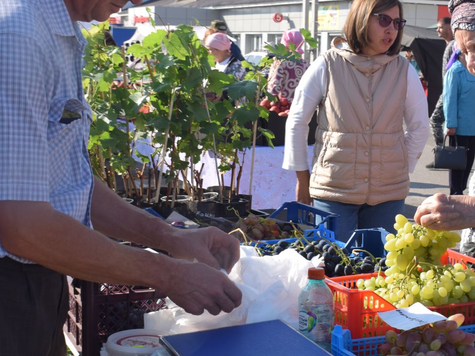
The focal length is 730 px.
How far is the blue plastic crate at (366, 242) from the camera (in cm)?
259.2
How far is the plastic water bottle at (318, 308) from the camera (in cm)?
178.4
